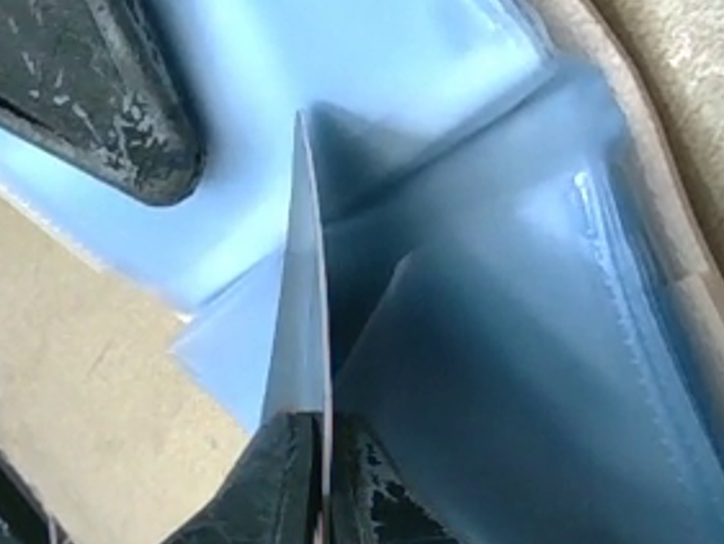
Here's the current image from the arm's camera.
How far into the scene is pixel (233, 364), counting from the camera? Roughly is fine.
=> Around 7 inches.
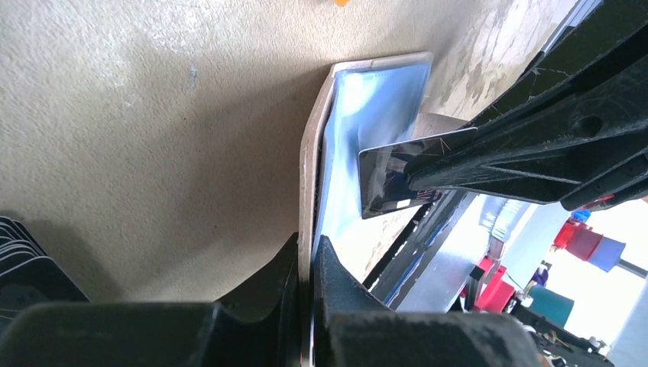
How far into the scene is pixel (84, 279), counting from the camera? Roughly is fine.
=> Around 4 inches.
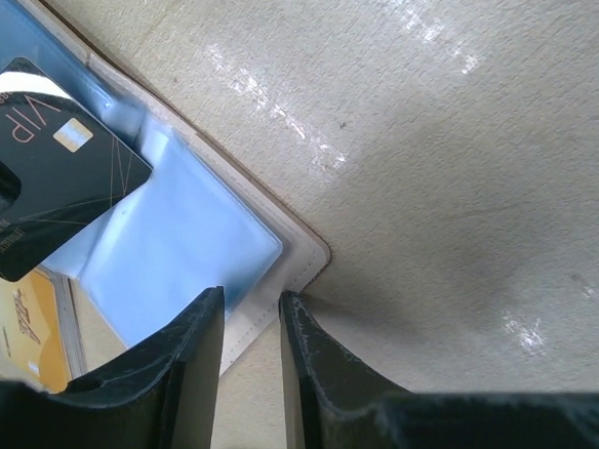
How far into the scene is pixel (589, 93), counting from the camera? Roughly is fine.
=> Around 4 inches.
